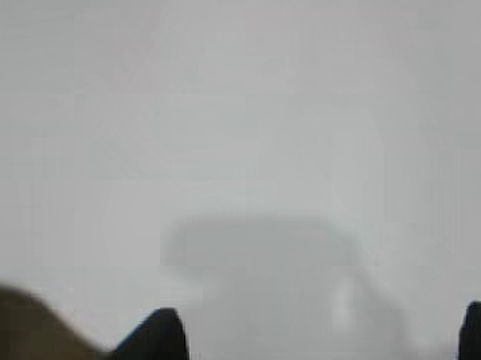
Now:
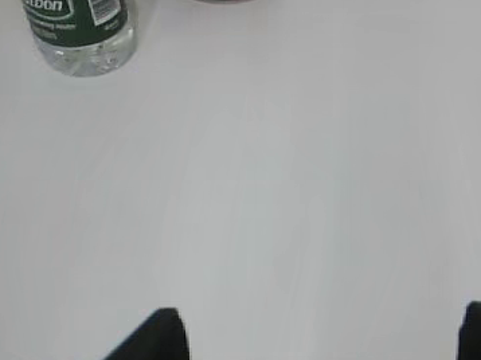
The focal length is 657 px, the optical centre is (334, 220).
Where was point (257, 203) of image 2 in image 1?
[268, 117]
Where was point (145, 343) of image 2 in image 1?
on the gripper
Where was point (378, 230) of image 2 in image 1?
[393, 157]
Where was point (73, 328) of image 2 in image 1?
[78, 244]
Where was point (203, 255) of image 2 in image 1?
[210, 173]
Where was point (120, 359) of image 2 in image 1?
on the gripper
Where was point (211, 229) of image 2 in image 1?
[219, 143]
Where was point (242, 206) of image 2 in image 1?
[252, 119]
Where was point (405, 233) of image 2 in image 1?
[420, 163]
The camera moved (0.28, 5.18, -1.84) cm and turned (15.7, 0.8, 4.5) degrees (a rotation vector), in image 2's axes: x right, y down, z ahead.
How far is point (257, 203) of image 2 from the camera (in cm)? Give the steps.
In image 1: (268, 117)
Lens distortion: small
Corrected for the turn = (268, 117) rotated by (-15.7, -0.8, -4.5) degrees = (258, 304)
Disparity in y = 304 − 203 = 101 px
Pixels from centre = 304 − 220 = 84 px
Depth = (focal length × move down − pixels from centre × move ahead) / disparity = (657 × 5.18 − 84 × (-1.84)) / 101 = (3403.26 − (-154.56)) / 101 = 3557.82 / 101 = 35.2 cm
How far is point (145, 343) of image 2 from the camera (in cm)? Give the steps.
In image 1: it moves with the camera, so can't triangulate
Depth by eye ≈ 10.2 cm
